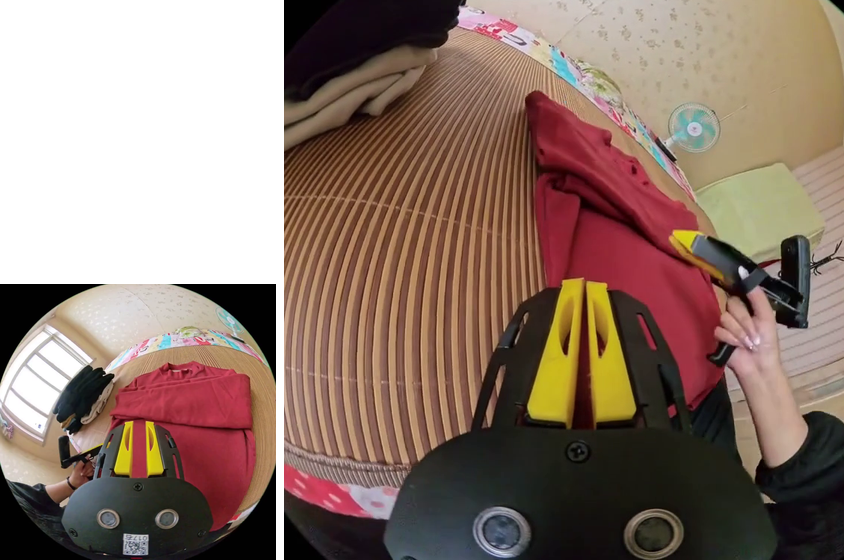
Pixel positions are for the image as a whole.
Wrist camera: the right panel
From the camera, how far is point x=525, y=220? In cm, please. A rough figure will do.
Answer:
That's 19 cm.
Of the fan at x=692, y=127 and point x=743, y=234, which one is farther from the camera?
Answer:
That would be point x=743, y=234.
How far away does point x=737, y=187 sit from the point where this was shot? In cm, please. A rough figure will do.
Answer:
Estimated at 168 cm.
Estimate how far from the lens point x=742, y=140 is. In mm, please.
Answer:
Maybe 1291 mm.
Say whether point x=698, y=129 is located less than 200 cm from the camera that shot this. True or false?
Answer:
true
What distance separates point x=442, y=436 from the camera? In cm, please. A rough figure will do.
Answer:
Around 8 cm.
